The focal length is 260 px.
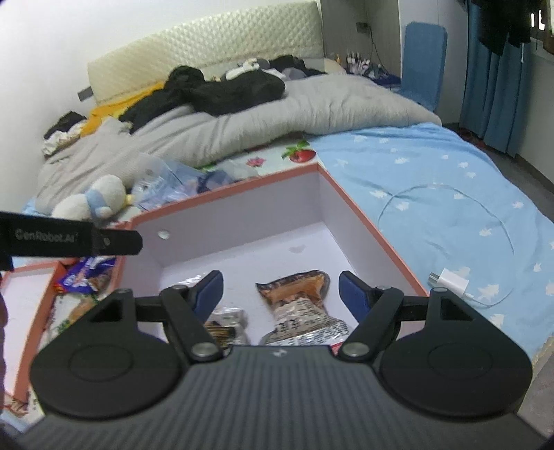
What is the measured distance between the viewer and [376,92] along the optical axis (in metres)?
0.760

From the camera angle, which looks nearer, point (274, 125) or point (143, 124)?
point (274, 125)

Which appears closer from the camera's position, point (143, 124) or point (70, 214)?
point (70, 214)

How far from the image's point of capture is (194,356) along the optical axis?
2.12 inches

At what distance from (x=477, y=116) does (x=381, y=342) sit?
7.692 feet

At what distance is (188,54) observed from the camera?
1507 millimetres

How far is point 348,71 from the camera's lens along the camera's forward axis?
166.1 cm

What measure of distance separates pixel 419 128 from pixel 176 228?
0.702m

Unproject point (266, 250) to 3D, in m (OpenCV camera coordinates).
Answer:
(-0.023, 0.058, 0.422)

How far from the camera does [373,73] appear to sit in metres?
1.565

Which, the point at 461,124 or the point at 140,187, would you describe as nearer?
the point at 140,187

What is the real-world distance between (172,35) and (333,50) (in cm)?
120.7

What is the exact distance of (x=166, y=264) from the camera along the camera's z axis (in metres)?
0.420

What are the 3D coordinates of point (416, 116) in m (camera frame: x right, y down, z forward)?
(0.423, -0.309, 0.684)

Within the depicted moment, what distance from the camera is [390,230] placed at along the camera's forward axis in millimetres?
412

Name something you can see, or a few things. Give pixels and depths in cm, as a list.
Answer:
- orange-and-white shrimp snack packet [298, 305]: 27.4 cm
- blue star-print sheet [433, 194]: 46.2 cm

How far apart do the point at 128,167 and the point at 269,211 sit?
44.8cm

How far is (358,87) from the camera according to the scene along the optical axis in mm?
802
